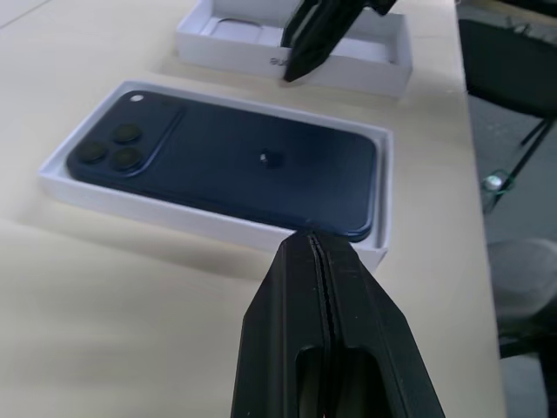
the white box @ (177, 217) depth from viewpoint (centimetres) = 16.1
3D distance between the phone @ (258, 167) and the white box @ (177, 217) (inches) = 1.9
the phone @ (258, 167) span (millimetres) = 155
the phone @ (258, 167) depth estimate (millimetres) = 178
